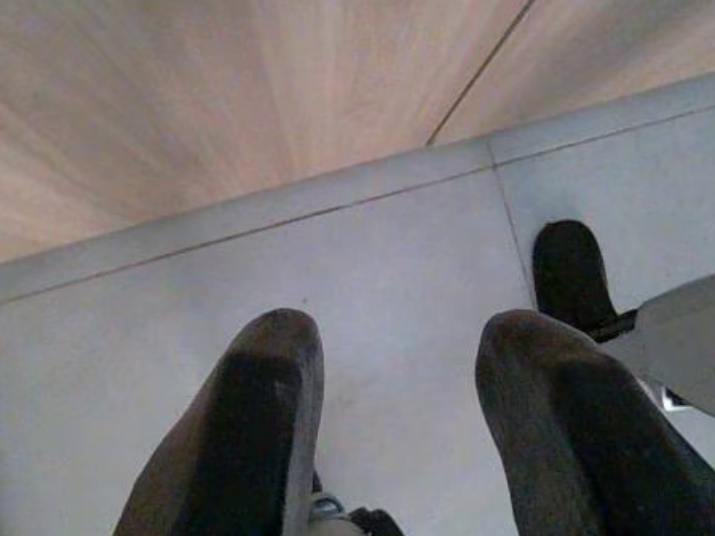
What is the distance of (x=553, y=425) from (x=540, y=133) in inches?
24.68

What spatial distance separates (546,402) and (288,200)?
0.569 m

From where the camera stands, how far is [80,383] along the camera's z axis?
609 mm

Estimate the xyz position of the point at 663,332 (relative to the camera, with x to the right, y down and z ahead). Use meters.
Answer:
(0.208, 0.044, 0.439)

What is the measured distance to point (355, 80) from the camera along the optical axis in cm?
36.0

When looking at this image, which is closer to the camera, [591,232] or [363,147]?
[363,147]

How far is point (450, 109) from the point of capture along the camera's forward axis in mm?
506

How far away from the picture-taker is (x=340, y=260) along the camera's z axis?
2.078 feet

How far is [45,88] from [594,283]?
20.52 inches

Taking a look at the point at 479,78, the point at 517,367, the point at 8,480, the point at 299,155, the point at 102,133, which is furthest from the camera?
the point at 8,480

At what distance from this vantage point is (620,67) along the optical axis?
52.3cm

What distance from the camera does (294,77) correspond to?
0.328m

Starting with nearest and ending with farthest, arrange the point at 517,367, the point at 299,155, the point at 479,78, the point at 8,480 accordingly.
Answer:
the point at 517,367 → the point at 479,78 → the point at 299,155 → the point at 8,480

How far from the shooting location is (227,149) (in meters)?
0.429

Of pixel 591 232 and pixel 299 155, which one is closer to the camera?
pixel 299 155

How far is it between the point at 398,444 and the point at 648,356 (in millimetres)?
267

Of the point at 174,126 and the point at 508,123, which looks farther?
the point at 508,123

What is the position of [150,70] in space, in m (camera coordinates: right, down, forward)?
(-0.085, -0.081, 0.268)

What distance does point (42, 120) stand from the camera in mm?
289

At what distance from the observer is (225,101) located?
0.334 m

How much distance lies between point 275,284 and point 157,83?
0.356 m

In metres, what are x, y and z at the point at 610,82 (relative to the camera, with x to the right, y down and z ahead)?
(0.219, -0.161, 0.566)

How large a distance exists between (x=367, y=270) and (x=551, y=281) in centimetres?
18.1
